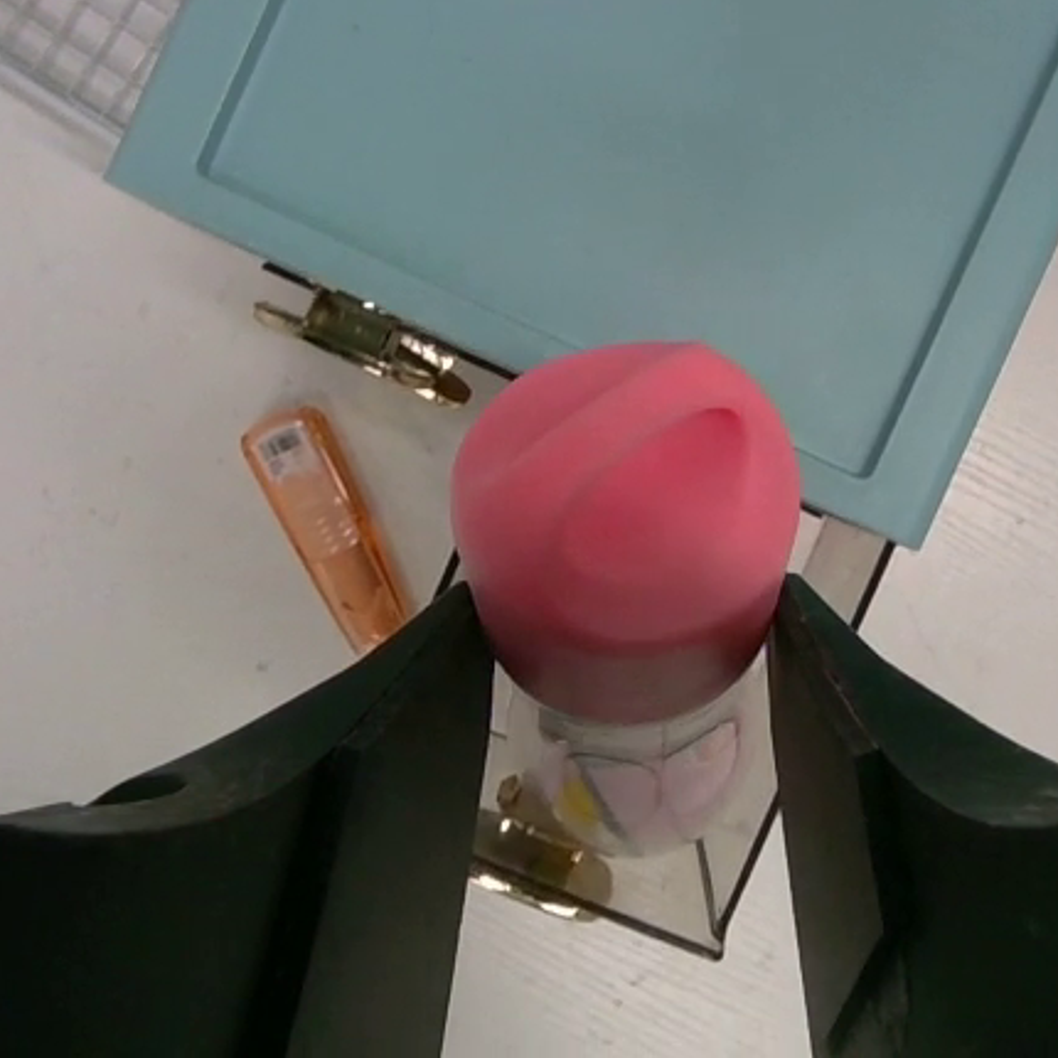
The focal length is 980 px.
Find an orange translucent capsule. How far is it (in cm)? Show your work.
Position in the image: (298, 461)
Opposite edges: (294, 546), (368, 509)
Size in pixels = √((368 - 294)² + (546 - 509)²) = 83 px
Real size ≈ 2.6 cm
Depth = focal length × real size / size in pixels = 980 × 2.6 / 83 = 30.7 cm
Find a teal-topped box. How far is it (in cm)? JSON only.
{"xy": [786, 121], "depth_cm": 17.8}
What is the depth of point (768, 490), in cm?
12.4
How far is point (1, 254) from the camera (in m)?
0.311
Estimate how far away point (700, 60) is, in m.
0.177
